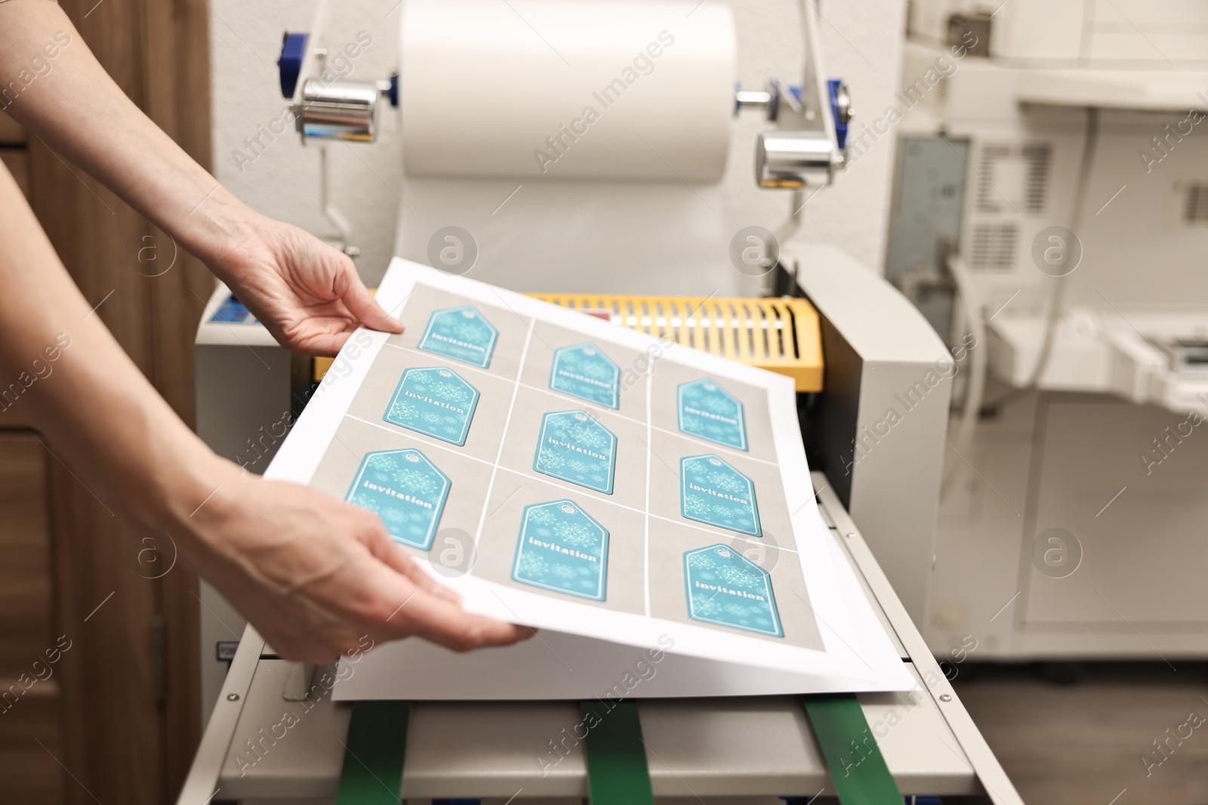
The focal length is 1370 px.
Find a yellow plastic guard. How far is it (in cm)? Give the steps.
Location: (710, 330)
Endpoints: (318, 358), (818, 337)
Size in pixels = √((818 − 318)² + (358 − 337)²) = 500 px
Actual size ≈ 39.0 cm
Depth = focal length × actual size ÷ size in pixels = 1370 × 39.0 ÷ 500 = 106.9 cm
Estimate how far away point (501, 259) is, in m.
1.172
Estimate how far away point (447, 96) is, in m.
1.082
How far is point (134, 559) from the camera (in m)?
1.482
